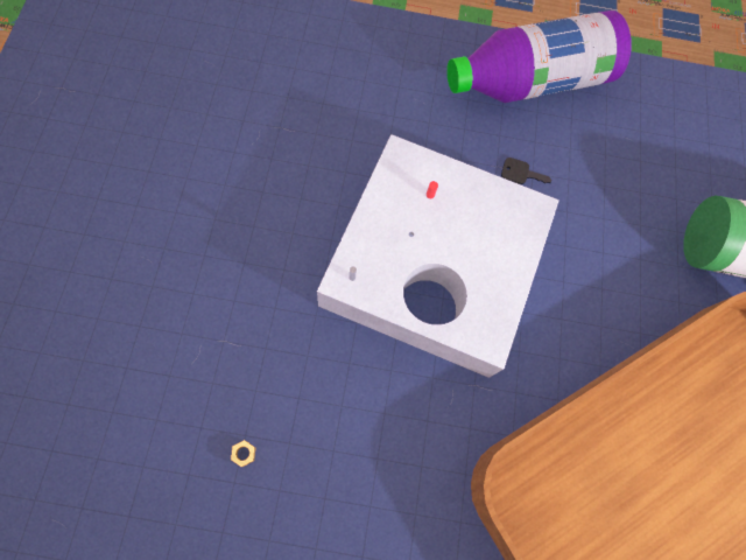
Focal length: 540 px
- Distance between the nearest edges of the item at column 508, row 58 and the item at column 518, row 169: 52 mm
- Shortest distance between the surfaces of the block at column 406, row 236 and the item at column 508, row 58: 75 mm
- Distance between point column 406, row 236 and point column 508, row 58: 189 mm
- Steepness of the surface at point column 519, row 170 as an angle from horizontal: 0 deg
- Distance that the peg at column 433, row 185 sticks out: 17 mm
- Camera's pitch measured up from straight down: 19 deg
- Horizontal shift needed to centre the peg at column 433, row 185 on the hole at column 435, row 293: 85 mm
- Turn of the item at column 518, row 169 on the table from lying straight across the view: 17 deg
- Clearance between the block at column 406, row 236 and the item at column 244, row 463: 119 mm
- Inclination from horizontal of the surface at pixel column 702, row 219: 90 deg
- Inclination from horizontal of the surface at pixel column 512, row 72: 55 deg
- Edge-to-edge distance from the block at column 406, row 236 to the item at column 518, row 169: 26 mm
